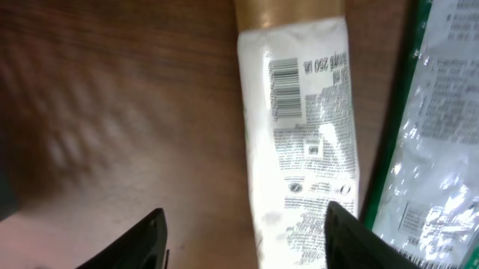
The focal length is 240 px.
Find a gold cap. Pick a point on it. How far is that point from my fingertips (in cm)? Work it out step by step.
Where the fingertips would meet: at (237, 220), depth ≈ 9.5 cm
Gold cap: at (260, 13), depth ≈ 10.3 cm
Ahead = object depth - fingertip depth = 10.3 - 9.5 = 0.8 cm
Right of the fingertips ≈ 0.9 cm
Down from the fingertips ≈ -8.5 cm
Total distance = sqrt(ahead^2 + right^2 + down^2) = sqrt(0.8^2 + 0.9^2 + (-8.5)^2) = 8.6 cm
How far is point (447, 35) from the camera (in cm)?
11.2
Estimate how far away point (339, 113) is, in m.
0.111
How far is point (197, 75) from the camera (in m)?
0.164
